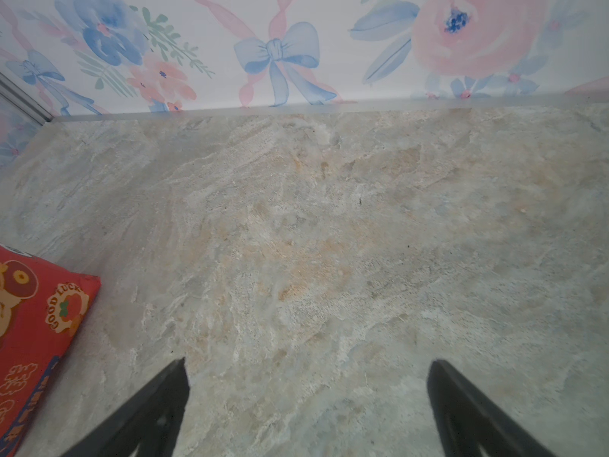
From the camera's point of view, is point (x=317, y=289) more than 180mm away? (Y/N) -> Y
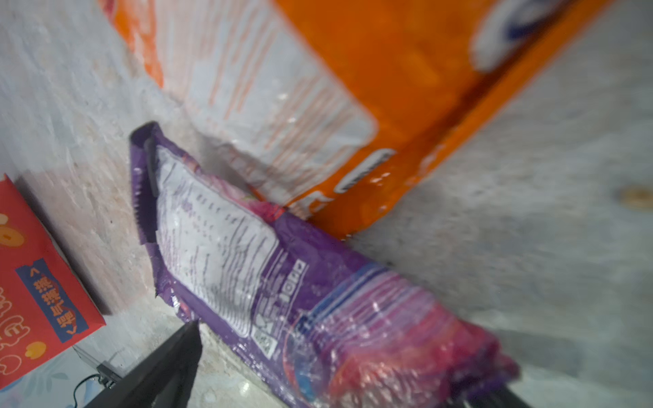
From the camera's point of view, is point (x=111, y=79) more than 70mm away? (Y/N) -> Y
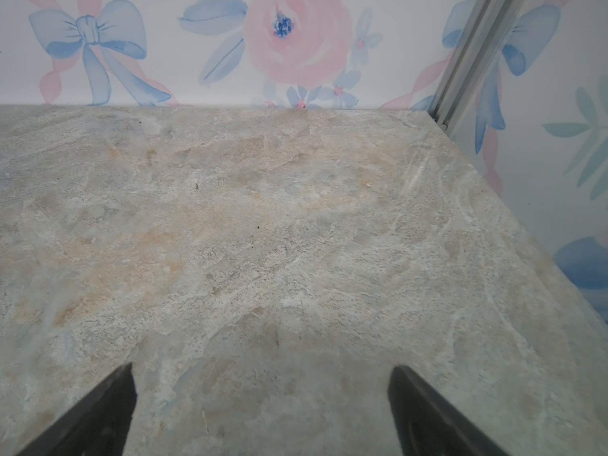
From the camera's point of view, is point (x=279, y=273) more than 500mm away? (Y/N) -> N
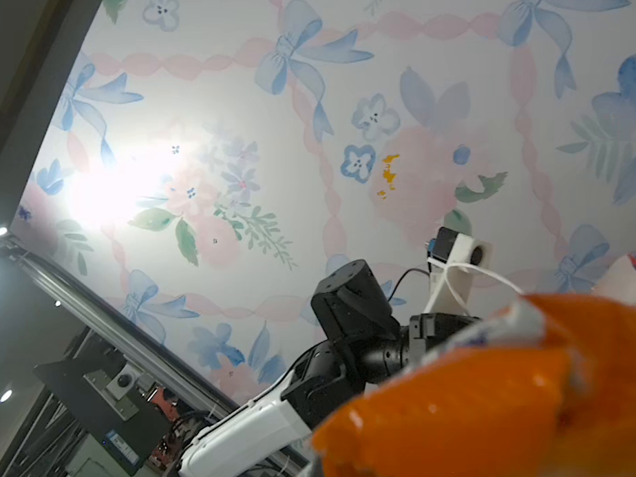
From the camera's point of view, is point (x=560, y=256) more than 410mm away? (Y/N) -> Y
